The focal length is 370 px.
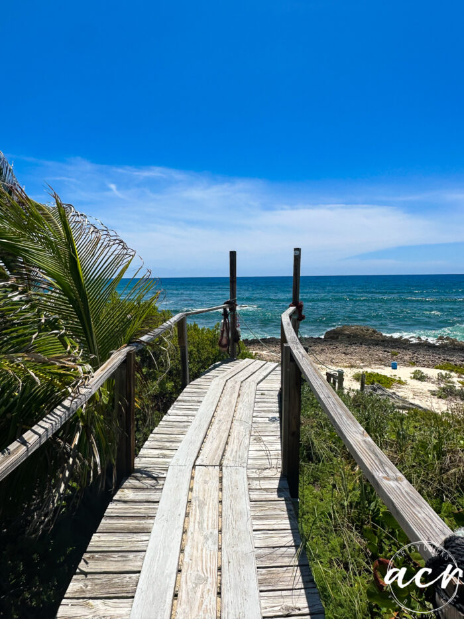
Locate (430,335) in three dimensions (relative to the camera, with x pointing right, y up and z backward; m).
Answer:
(14.75, -1.92, -27.36)

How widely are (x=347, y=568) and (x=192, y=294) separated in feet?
196

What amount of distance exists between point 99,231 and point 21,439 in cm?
229

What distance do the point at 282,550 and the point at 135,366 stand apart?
182 centimetres

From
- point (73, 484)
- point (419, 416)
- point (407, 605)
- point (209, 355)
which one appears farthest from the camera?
point (209, 355)

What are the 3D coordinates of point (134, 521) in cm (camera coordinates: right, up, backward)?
(-68, -148, -256)

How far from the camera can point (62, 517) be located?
120 inches

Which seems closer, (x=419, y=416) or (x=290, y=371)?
(x=290, y=371)

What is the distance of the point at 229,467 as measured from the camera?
3287mm

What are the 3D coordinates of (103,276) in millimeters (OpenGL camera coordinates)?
(-1175, 304, -3371)

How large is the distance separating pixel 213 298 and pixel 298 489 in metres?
53.2

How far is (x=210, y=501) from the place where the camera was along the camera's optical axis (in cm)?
277

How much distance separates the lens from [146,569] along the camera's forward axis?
2.12m

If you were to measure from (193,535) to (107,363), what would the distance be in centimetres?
129

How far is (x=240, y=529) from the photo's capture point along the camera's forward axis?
247 cm

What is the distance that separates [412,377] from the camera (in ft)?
47.5

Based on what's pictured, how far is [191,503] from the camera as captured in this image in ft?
9.06

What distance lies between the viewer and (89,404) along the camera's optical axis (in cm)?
258

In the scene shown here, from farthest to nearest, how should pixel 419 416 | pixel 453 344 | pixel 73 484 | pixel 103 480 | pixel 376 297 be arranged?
pixel 376 297 > pixel 453 344 > pixel 419 416 > pixel 73 484 > pixel 103 480

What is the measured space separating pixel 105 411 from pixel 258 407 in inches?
100

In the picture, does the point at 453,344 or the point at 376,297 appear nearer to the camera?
the point at 453,344

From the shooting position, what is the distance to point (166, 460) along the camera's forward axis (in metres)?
3.43

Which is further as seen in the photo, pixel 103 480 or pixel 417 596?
pixel 103 480
